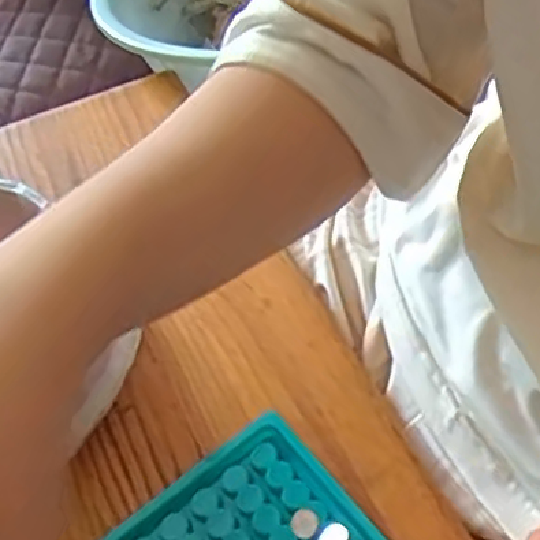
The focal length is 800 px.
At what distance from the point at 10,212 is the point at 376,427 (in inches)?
8.01

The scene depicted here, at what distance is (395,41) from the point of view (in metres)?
0.282

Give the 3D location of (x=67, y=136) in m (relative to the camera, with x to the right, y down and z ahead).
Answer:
(-0.129, -0.086, 0.516)

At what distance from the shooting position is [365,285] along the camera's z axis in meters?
0.428

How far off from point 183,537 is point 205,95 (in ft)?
0.607

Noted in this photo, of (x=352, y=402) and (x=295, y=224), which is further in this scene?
(x=352, y=402)

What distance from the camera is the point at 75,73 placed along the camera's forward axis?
0.718 m

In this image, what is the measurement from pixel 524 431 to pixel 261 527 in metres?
0.117

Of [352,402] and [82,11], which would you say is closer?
[352,402]

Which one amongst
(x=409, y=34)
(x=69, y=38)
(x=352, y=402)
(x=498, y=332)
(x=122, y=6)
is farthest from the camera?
(x=69, y=38)

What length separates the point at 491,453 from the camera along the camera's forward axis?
0.358m

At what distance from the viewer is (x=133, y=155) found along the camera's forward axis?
0.828 ft

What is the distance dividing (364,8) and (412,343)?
17.4 centimetres

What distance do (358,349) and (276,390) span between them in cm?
5.2

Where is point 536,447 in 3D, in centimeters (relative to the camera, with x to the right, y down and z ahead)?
(11.2, 7.4, 33.6)

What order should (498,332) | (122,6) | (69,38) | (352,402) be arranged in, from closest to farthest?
(498,332) < (352,402) < (122,6) < (69,38)

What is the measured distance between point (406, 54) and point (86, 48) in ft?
1.663

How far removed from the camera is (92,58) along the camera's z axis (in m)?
0.727

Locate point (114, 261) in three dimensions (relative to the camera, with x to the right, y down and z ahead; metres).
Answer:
(-0.039, -0.002, 0.207)

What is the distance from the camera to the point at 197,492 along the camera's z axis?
35.7 cm

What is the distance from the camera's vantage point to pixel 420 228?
0.400 metres

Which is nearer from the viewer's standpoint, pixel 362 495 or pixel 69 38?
pixel 362 495

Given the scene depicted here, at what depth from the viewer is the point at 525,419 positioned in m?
0.338
